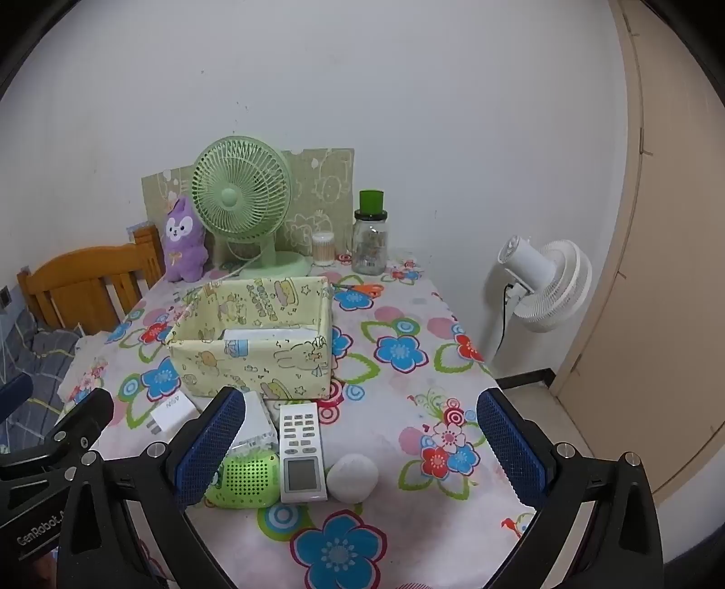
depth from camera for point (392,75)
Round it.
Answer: 50 cm
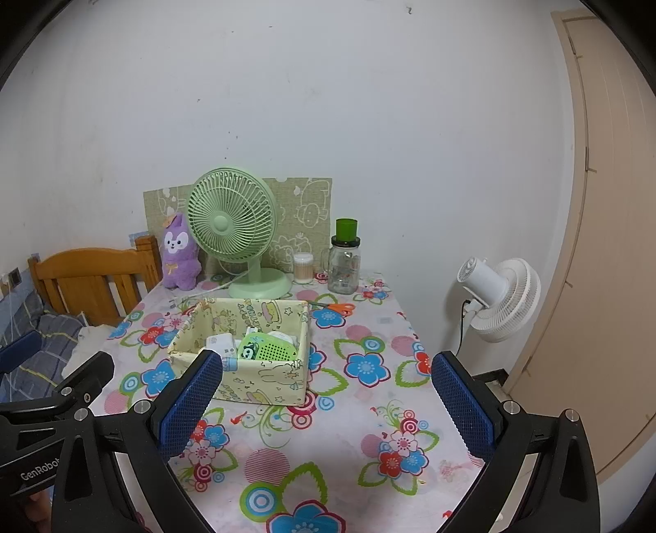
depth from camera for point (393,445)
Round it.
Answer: 28 cm
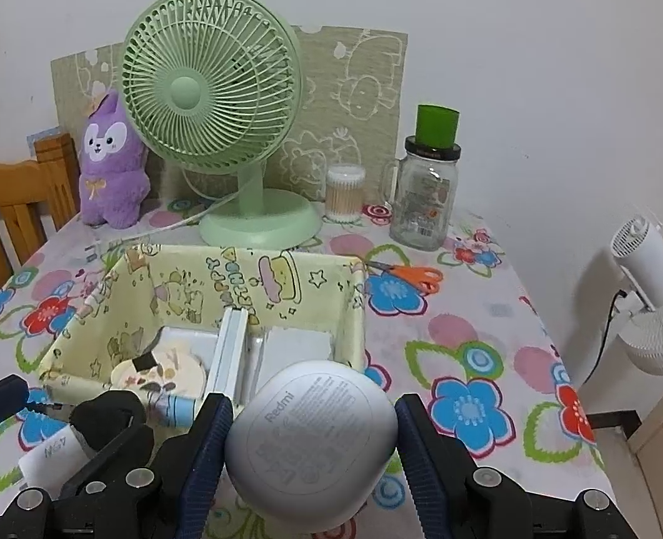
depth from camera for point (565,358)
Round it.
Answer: 83 cm
